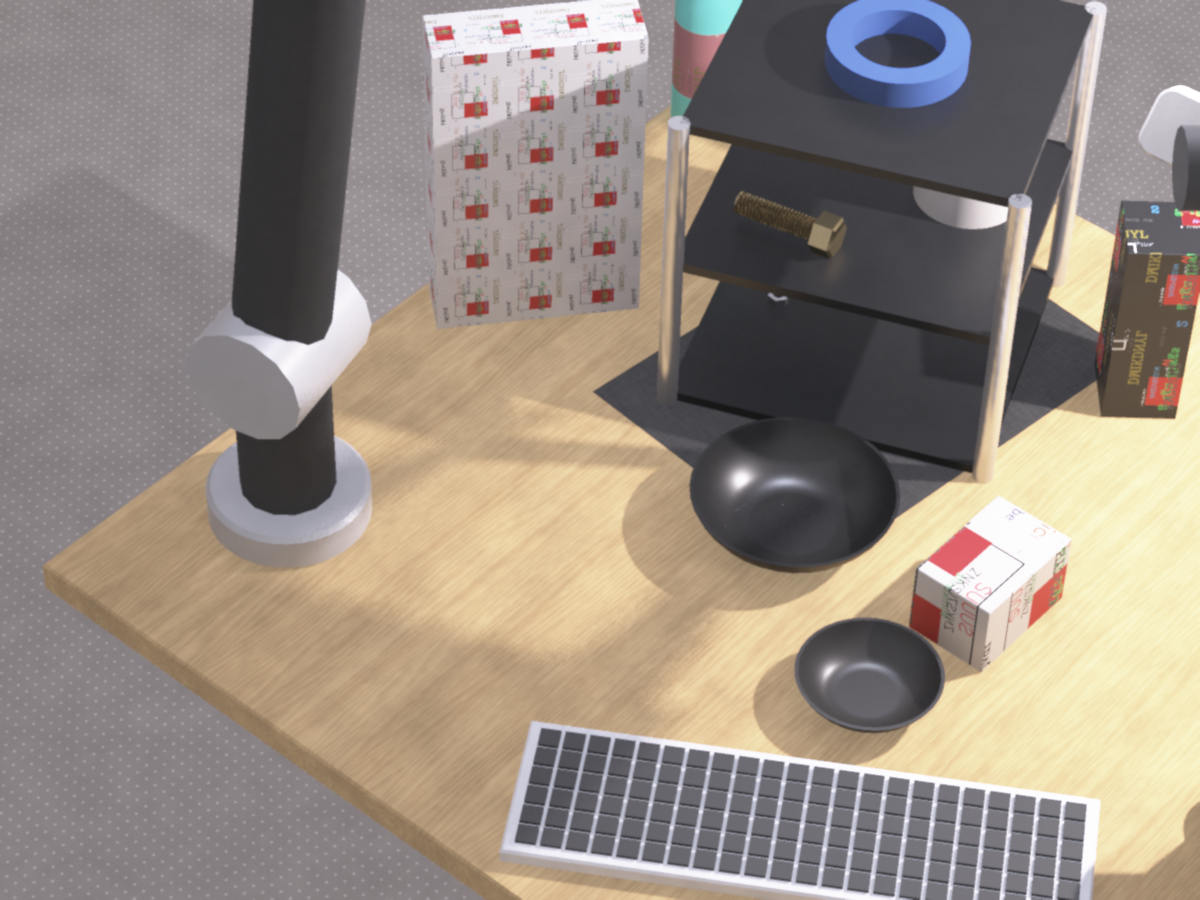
Judging by eye, the keyboard at column 788, row 824 is 8.3 feet from the camera.
The camera depth at the box at column 1148, row 311 is 9.1 feet.
The distance from the camera to the point at column 954, row 132 is 8.7 feet.
Seen from the camera, the bowl at column 869, row 674 lies at a depth of 8.7 feet.
The camera's distance to the point at column 575, row 289 comes out to 9.6 feet.
